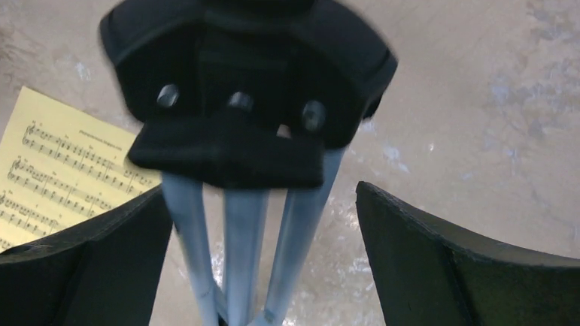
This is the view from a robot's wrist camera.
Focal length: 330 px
Tell me the sideways offset of the stand at (x=244, y=57) relative to the end effector. Left: 0.4 centimeters
distance from camera to the stand at (x=244, y=57)? 8.0 centimeters
How far does the TCP still need to travel forward to reach the level of the yellow music sheet at (x=58, y=177)? 13.7 centimeters
Is the yellow music sheet at (x=58, y=177) left or right of the robot hand? Left
